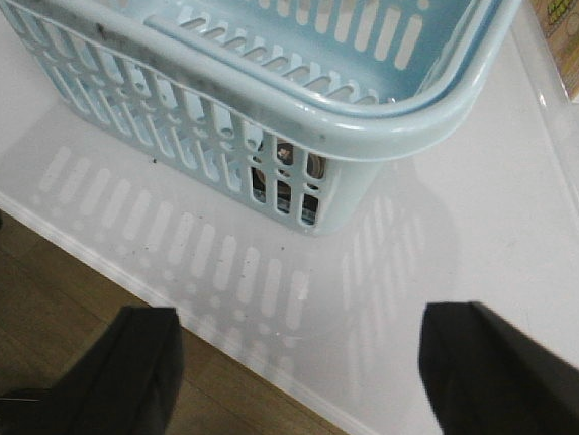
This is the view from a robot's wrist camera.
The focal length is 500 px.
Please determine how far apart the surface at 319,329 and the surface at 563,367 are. Around 27.8 cm.
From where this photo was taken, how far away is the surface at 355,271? Around 37.3 cm.
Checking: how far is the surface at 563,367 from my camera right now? Around 8.2 cm.
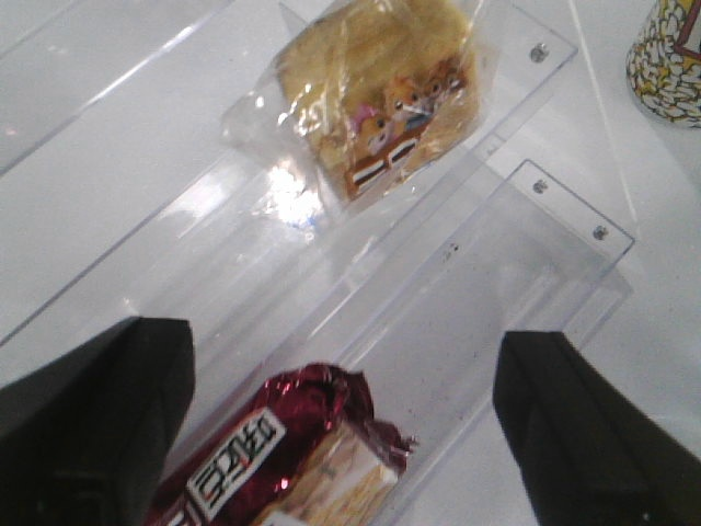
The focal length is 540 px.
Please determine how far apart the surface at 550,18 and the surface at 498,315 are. Around 24.0 cm.
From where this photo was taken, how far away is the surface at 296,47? Around 18.2 cm.
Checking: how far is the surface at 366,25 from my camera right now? Around 18.0 cm.
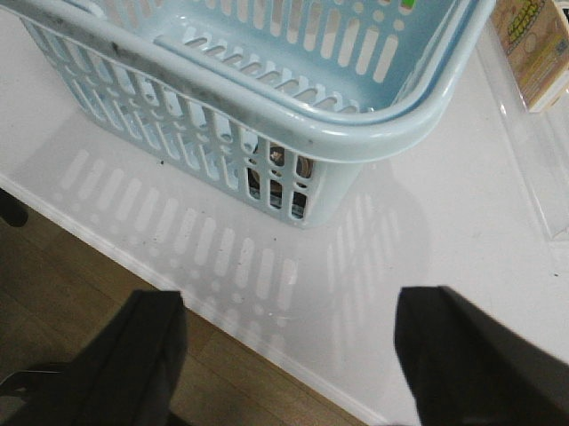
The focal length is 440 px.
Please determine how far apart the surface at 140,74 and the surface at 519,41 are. Around 40.6 cm.
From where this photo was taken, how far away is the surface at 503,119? Around 45.3 cm.
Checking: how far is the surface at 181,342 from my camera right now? Around 10.7 cm.
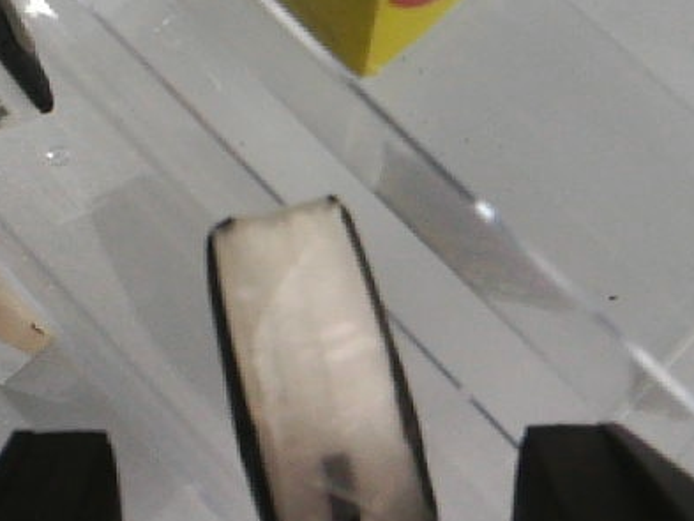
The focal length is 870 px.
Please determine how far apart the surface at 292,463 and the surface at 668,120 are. Around 23.6 cm.
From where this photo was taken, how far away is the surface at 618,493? Around 9.9 cm.
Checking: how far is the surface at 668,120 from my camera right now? Around 31.4 cm.
